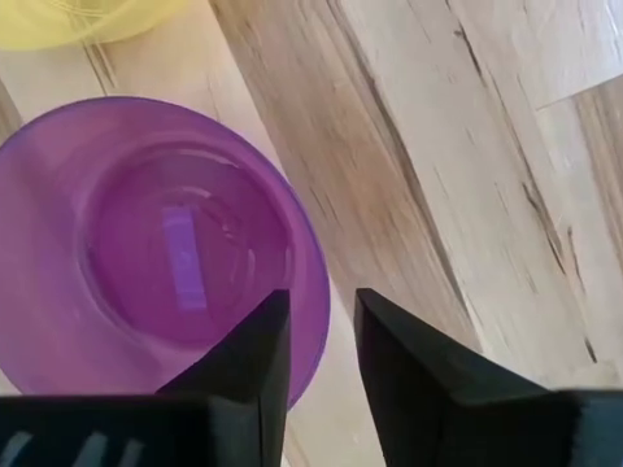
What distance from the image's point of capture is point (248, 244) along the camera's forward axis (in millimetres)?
166

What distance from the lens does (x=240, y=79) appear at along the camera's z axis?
0.15 metres

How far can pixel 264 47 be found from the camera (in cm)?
14.9

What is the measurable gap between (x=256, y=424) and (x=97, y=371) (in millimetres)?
136

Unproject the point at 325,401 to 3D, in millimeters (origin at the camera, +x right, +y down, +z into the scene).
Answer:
(6, 72, 182)

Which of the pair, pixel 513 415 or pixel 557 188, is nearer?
pixel 513 415

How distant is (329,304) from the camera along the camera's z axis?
0.548 ft

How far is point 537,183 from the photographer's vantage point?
0.507 ft

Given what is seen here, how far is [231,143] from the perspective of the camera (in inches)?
6.11

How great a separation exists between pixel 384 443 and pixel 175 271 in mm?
115

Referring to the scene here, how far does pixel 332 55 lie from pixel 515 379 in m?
0.12

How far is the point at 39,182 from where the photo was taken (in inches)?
5.84

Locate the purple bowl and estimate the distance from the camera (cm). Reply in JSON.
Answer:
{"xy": [151, 247], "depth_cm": 17.0}

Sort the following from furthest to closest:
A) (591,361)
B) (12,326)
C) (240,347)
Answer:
(591,361) → (12,326) → (240,347)

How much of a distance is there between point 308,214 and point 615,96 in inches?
4.37

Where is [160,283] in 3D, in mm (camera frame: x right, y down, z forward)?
(-64, 21, 173)

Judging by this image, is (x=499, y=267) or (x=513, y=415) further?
(x=499, y=267)

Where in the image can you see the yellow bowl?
(34, 20)

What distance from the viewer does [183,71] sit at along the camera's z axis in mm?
152
